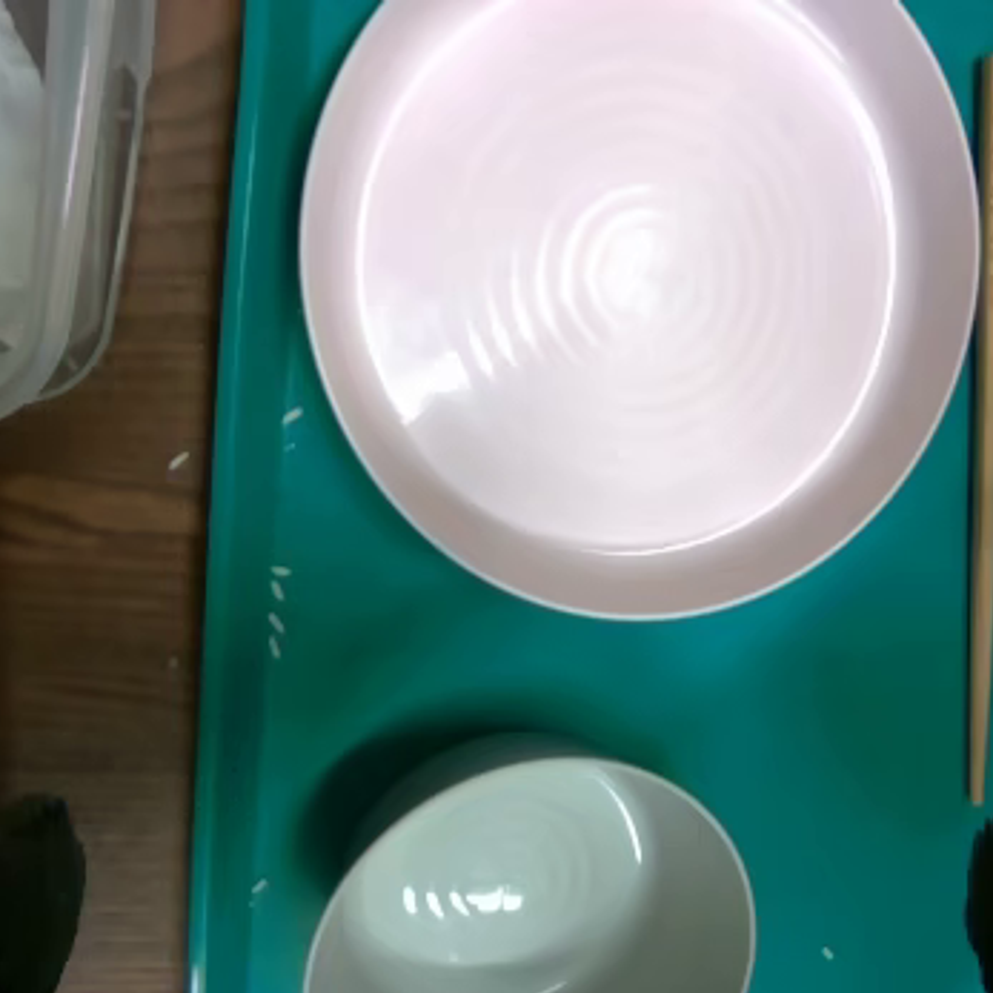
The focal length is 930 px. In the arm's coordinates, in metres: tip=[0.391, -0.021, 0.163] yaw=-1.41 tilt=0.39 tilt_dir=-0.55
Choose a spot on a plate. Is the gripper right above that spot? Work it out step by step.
Plate: pixel (636, 244)
Going straight down, the gripper lands at: (368, 542)
Error right in the picture ≈ 0.074 m
Error up in the picture ≈ 0.081 m
Picture right, in the arm's axes = (cos(yaw), sin(yaw)) = (cos(-1.41), sin(-1.41)) = (0.160, -0.987)
Picture up, in the arm's axes = (-sin(yaw), cos(yaw)) = (0.987, 0.160)
Move = error right × picture right + error up × picture up = 0.074 × (0.160, -0.987) + 0.081 × (0.987, 0.160) = (0.092, -0.060) m
Target = tip + move = (0.391, -0.021) + (0.092, -0.060) = (0.483, -0.081) m
Distance to move = √(0.092² + (-0.060)²) = 0.110 m
Lined up (within 0.02 m)? 0.110 ≥ 0.02, so no
